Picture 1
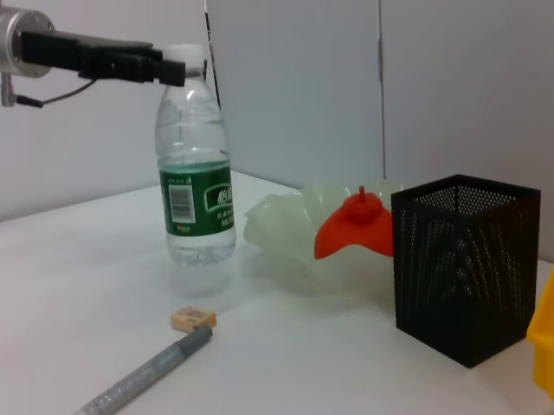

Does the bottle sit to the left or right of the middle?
left
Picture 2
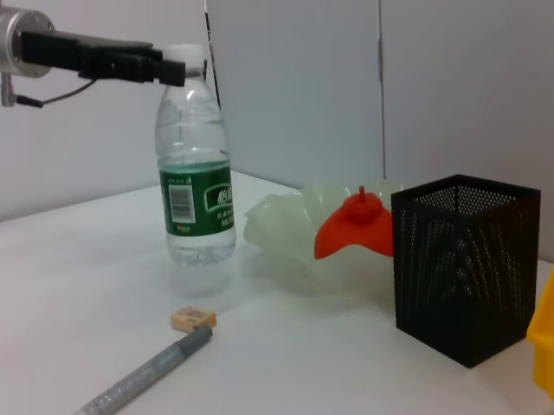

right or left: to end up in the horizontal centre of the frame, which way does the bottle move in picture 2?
right
